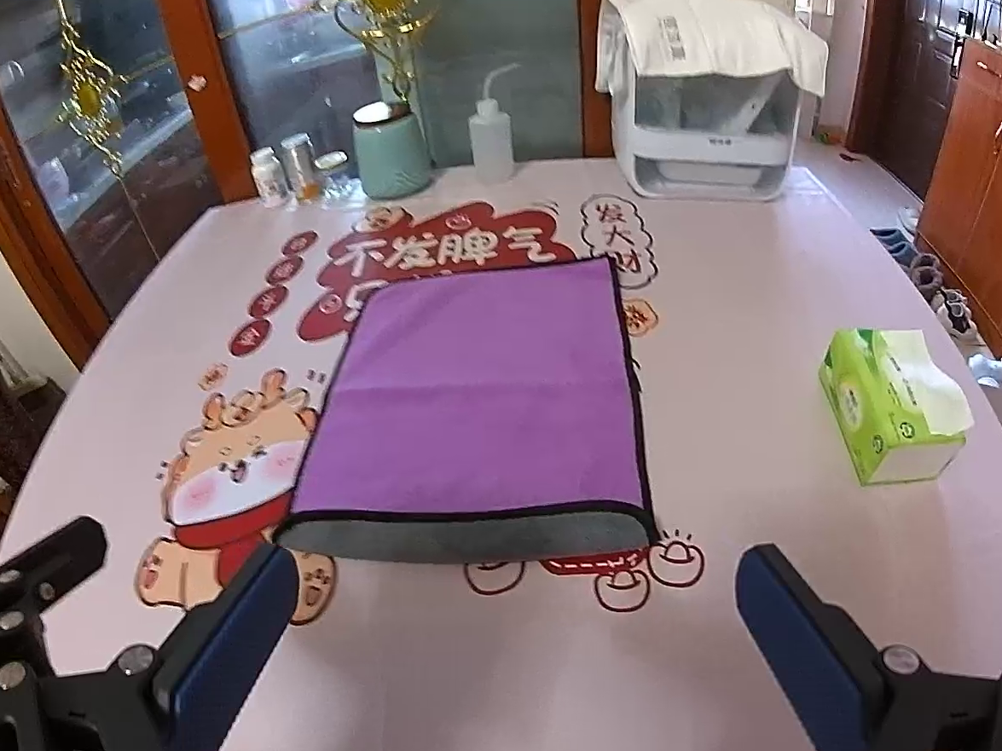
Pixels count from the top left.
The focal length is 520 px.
width check, the purple towel vs 0.15 m: is it wider
yes
i need the depth for the green tissue pack
[m]
0.338
